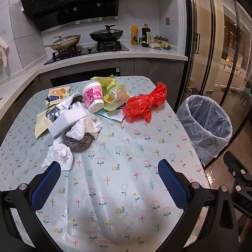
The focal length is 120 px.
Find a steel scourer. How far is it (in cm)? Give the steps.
Pixel: (79, 142)
Edges: (61, 138), (90, 144)
Span in pixels = √((90 - 61)² + (144 - 138)²) = 30 px
Physical span ≈ 7.8 cm
Distance = focal length × physical span / span in pixels = 120 × 7.8 / 30 = 31.2 cm
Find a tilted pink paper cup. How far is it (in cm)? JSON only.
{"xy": [93, 97], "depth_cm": 35.8}
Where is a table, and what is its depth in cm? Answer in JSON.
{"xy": [127, 194], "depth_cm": 21.6}
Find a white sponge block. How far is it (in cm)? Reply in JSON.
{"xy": [69, 121], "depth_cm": 26.3}
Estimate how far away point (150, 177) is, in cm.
23.4
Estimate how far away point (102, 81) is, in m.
0.38
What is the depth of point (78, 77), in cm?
91.8
